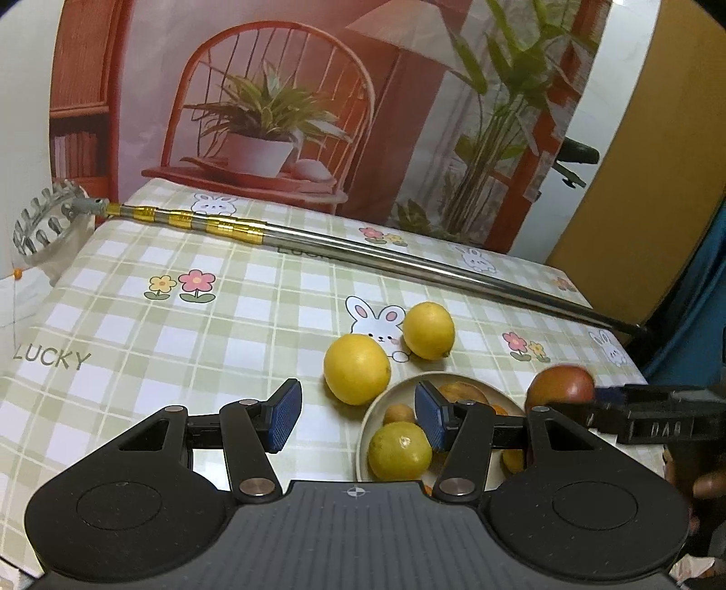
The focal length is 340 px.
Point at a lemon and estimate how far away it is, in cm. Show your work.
Location: (356, 367)
Opposite edges: (335, 340), (376, 396)
Apparent span = √((376 - 335)² + (396 - 340)²) = 69 px
Actual span ≈ 5.4 cm
Depth = focal length × actual span / apparent span = 340 × 5.4 / 69 = 26.6 cm
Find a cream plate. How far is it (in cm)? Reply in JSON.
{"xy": [402, 392], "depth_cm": 27.9}
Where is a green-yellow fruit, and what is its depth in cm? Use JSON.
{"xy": [399, 449], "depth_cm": 20.6}
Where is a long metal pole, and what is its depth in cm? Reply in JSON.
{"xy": [255, 232], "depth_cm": 40.7}
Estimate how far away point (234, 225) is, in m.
0.403
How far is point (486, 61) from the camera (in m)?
0.556
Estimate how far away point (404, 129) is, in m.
0.652
